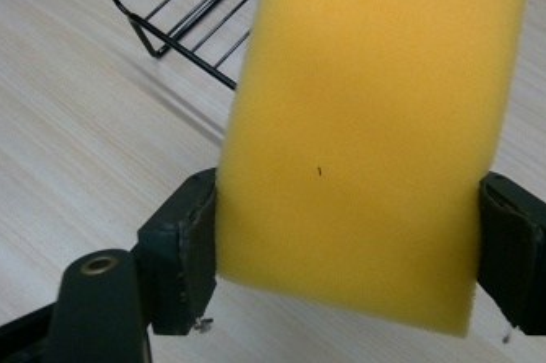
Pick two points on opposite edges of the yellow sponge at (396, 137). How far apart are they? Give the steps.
True size ~ 6.7 cm
Opposite edges: (234, 109), (492, 154)
Size in pixels = sqrt((492 - 234)**2 + (154 - 109)**2) = 262 px
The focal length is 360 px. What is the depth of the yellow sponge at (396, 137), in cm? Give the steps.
Distance from the camera = focal length * true size / size in pixels = 360 * 6.7 / 262 = 9.2 cm
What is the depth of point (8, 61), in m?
0.227
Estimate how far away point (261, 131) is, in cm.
8.9
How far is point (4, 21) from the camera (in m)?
0.235
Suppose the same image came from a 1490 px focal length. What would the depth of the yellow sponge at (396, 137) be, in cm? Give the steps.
Distance from the camera = focal length * true size / size in pixels = 1490 * 6.7 / 262 = 38.1 cm
